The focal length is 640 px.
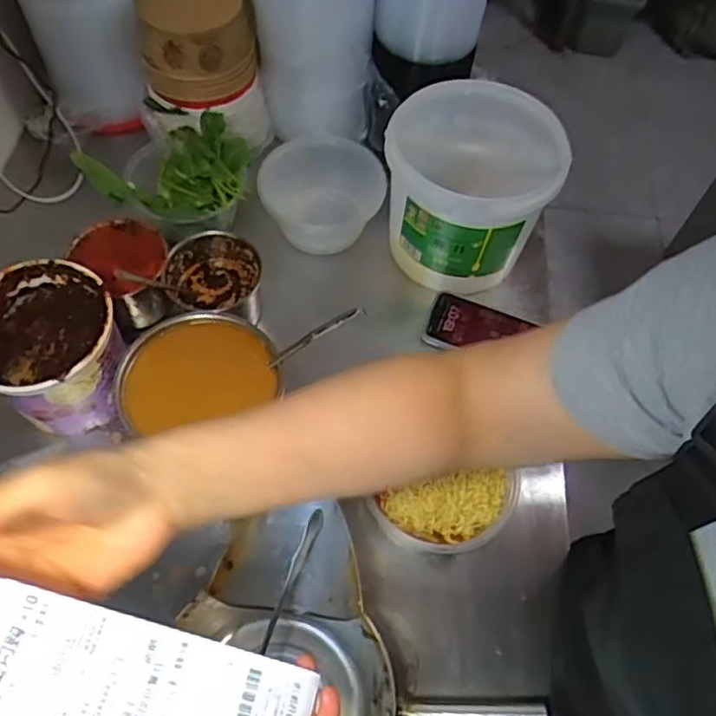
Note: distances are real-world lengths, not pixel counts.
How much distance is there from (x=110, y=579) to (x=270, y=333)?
1.751 feet

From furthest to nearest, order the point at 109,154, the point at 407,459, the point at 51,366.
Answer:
1. the point at 109,154
2. the point at 51,366
3. the point at 407,459

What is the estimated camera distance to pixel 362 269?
3.000 feet

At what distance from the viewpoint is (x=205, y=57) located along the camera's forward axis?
87.5 cm

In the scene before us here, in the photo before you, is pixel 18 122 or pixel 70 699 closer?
pixel 70 699

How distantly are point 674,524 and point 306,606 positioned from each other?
1.417 feet

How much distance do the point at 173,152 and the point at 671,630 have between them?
0.817 metres

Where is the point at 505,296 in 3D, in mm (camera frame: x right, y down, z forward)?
(201, -83, 878)

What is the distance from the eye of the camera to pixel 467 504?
25.18 inches

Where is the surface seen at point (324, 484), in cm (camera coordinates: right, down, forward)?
(-2.1, 7.9, 40.2)

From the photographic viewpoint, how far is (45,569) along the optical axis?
345 millimetres

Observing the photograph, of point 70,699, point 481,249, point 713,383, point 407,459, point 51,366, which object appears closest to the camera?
point 713,383

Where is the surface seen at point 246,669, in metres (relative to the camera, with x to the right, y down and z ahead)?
(-0.060, 0.167, 0.346)

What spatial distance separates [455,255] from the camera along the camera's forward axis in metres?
0.801

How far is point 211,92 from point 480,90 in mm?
383

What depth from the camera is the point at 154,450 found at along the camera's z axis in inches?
14.17

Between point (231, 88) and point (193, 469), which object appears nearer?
point (193, 469)

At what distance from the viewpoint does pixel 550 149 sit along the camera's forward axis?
835mm

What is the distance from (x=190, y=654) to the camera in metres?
0.338

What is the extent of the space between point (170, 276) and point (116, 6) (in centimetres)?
45.4

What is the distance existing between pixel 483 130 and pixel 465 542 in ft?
1.709

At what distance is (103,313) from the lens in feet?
2.333
